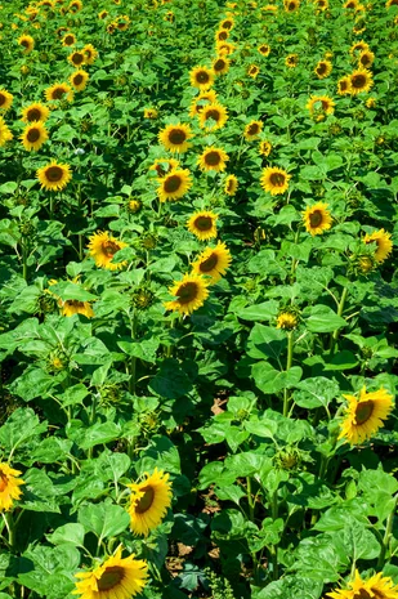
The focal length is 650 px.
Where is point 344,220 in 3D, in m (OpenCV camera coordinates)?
(0.87, -0.47, 3.85)

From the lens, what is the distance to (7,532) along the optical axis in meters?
2.41

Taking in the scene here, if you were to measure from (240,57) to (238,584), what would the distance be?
17.5ft

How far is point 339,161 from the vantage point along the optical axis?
4.29 metres

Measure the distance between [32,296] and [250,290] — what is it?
44.5 inches

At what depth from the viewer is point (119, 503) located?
212 cm

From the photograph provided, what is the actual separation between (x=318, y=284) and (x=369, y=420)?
0.94 m

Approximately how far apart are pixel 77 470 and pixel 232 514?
66 centimetres

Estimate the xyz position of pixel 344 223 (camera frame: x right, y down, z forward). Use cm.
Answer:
(77, -40, 345)

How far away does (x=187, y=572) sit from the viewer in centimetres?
268

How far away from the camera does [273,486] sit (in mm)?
2264

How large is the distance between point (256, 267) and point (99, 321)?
102cm

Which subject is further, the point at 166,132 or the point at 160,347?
the point at 166,132

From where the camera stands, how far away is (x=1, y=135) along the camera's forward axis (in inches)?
192

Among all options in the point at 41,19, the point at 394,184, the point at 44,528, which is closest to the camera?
the point at 44,528

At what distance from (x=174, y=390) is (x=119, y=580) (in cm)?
105

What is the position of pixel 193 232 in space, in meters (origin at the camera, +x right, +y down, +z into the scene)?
(-0.03, -0.39, 3.75)

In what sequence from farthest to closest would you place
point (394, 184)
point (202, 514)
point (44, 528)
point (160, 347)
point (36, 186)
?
point (36, 186)
point (394, 184)
point (160, 347)
point (202, 514)
point (44, 528)

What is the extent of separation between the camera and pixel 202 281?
3023 millimetres

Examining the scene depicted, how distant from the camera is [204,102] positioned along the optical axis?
5.11 metres

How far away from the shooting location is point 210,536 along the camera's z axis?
9.23 ft

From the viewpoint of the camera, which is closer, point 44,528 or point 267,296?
point 44,528

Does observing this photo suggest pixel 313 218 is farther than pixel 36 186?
No
